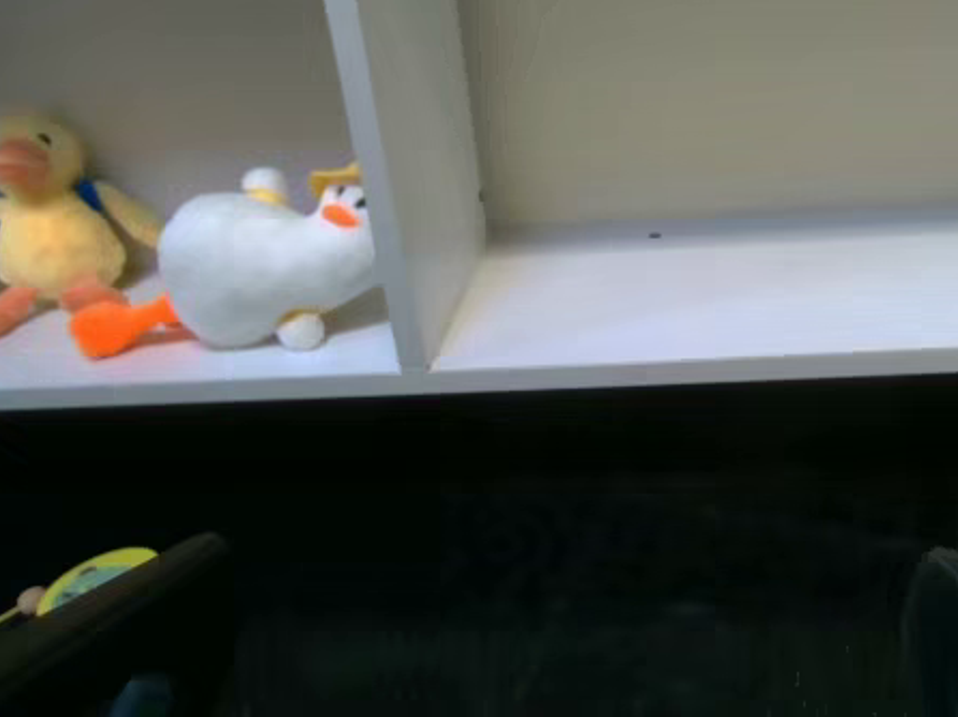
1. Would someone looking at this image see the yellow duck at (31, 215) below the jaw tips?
No.
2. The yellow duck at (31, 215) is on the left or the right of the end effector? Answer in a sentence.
To line up with the yellow duck at (31, 215), the gripper must shift left.
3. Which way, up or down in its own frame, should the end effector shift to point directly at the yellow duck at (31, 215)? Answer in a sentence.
To aim directly at the yellow duck at (31, 215), the end effector must shift, in its own frame, down.
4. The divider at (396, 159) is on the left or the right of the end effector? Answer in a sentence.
To line up with the divider at (396, 159), the gripper must shift left.
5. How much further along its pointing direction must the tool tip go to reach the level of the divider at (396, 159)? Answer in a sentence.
Along the gripper's pointing direction, the divider at (396, 159) lies ahead of the fingertips by 22.2 centimeters.
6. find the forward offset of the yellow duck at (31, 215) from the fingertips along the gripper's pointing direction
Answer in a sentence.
Measured along the approach axis, the fingertips are short of the yellow duck at (31, 215) by 31.0 centimeters.
